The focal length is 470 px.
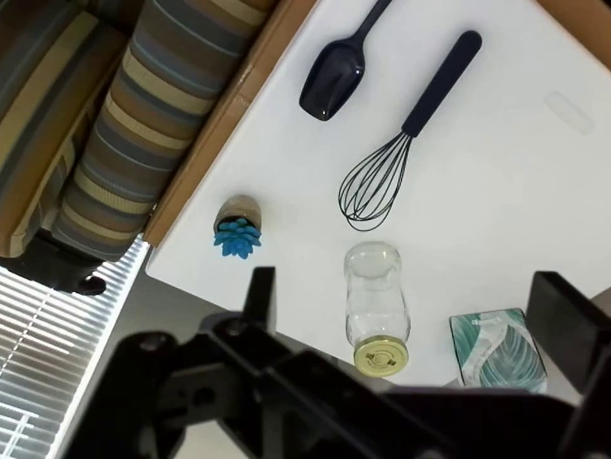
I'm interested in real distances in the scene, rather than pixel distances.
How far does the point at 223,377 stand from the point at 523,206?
2.002ft

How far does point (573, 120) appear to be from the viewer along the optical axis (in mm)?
544

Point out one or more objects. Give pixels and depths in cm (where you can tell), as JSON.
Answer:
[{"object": "round-lidded glass jar", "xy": [376, 309]}, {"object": "tabletop", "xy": [516, 166], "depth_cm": 58.9}]

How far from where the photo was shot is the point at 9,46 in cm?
63.2

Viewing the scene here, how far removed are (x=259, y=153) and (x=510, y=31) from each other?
316mm

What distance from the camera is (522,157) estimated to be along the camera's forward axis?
1.904 ft

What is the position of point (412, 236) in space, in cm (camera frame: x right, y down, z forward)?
(15.5, 1.0, 67.5)

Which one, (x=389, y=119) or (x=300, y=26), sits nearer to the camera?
(x=300, y=26)

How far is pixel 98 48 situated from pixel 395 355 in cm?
59.6

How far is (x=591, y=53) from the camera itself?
0.523 metres

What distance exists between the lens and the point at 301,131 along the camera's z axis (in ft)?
1.887

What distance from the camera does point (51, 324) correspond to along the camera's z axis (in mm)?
1067

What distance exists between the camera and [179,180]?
0.673m

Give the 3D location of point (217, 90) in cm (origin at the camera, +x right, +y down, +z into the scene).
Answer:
(-11.4, -18.0, 61.1)

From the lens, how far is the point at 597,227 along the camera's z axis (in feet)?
2.120

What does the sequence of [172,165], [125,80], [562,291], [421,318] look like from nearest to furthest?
[562,291] < [125,80] < [172,165] < [421,318]

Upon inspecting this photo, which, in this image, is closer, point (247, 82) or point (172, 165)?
point (247, 82)

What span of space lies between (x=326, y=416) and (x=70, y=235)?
0.793m
